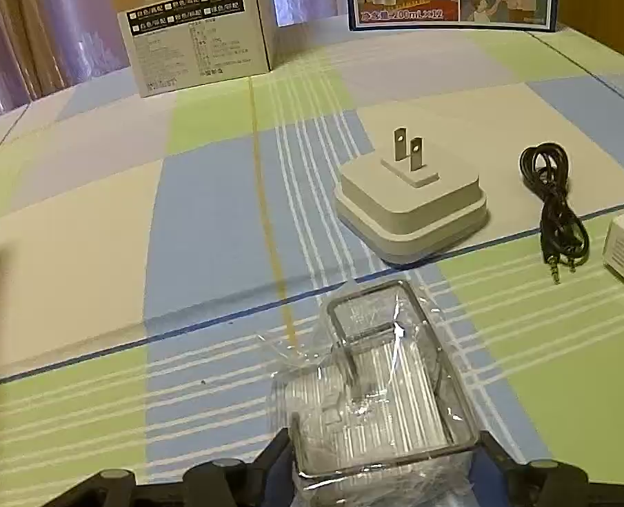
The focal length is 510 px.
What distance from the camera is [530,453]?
159 mm

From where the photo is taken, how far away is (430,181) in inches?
9.53

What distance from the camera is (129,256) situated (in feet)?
0.931

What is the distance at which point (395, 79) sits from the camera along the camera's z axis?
1.359 feet

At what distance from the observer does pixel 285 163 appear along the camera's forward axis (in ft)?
1.082

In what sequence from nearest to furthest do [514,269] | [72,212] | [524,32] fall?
[514,269], [72,212], [524,32]

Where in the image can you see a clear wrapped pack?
[376,401]

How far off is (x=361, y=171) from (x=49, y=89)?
133.1 cm

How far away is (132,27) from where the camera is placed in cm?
43.1

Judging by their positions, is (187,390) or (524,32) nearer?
(187,390)

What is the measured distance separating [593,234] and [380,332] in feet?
0.492

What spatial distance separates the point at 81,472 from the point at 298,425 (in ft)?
0.343

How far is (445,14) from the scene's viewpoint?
0.504 metres

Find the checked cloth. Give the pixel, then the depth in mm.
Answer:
(74, 263), 290 mm

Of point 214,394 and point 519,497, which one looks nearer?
point 519,497

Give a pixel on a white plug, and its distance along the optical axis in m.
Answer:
(411, 208), 0.230 m

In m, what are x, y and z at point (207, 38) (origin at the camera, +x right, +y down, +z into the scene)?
(-0.101, -0.199, 0.443)

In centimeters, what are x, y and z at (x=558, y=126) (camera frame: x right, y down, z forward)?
(17.1, -9.5, 32.8)

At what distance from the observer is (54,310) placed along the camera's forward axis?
0.855 ft

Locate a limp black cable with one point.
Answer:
[556,201]
